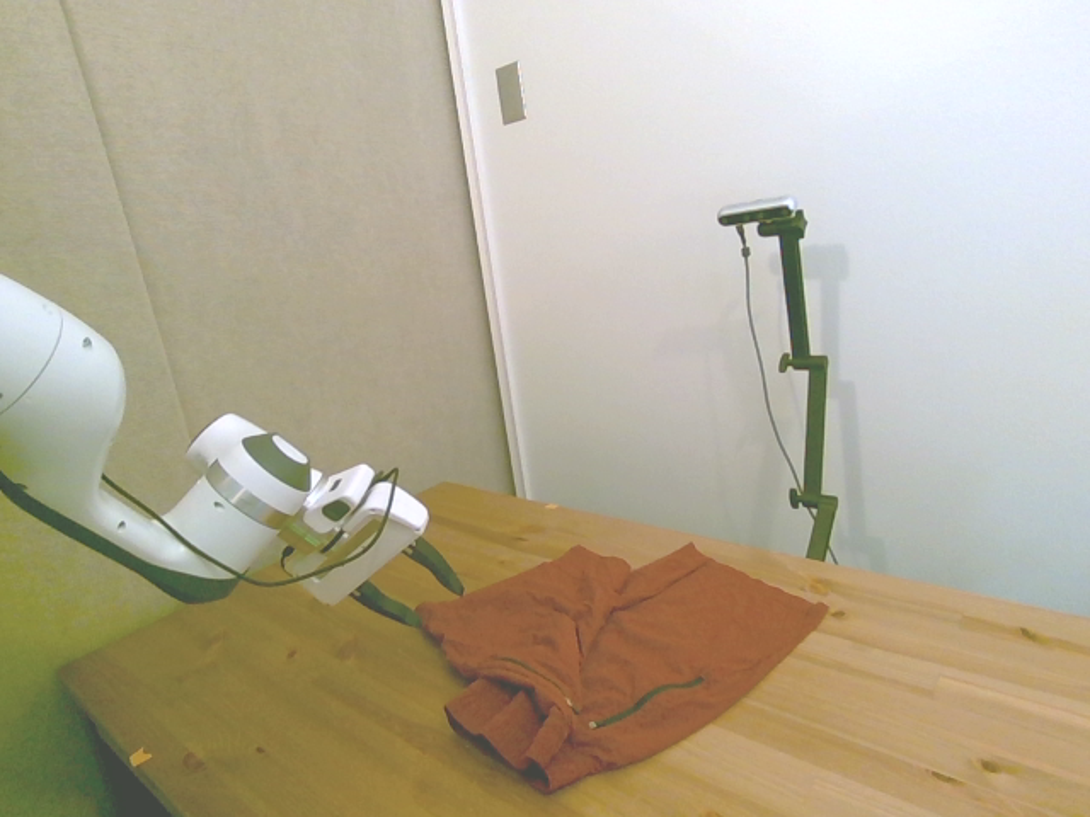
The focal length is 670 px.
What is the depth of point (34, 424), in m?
0.473
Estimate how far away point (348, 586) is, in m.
0.831
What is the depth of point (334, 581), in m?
0.830
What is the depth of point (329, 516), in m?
0.757
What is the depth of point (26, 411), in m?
0.464
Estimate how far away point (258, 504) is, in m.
0.657
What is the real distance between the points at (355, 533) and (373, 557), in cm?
3.8
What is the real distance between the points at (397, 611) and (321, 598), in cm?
9.7
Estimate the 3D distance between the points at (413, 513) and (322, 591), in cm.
17.9
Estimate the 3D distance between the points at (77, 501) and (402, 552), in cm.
34.8
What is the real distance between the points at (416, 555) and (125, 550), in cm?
30.5
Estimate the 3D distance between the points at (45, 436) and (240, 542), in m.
0.216
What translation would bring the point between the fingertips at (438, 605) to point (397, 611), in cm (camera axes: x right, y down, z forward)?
-5.2, 0.9, 0.0
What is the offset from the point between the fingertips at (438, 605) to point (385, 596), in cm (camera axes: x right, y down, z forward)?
-6.7, -1.1, 0.1
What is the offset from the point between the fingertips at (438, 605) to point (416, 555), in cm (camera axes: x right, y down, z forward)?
-1.8, -7.4, -5.3
